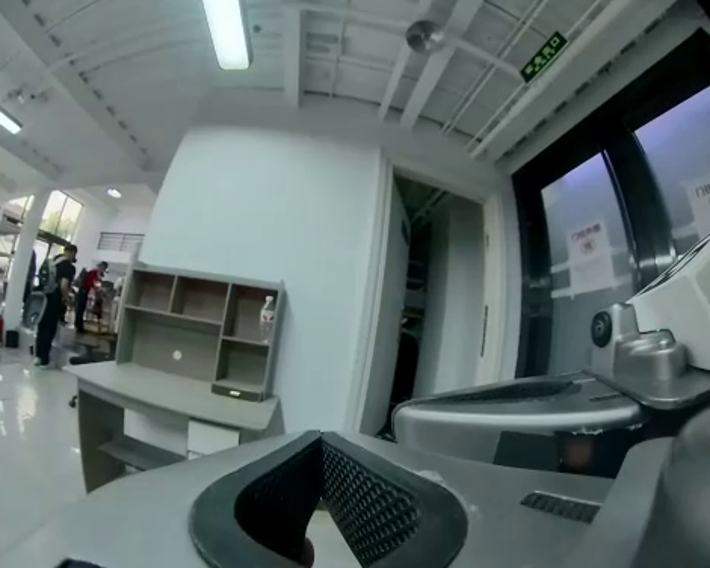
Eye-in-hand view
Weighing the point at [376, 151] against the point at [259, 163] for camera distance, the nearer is the point at [259, 163].
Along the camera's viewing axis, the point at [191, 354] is 0.98 m out.
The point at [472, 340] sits 2.02 m from the camera.
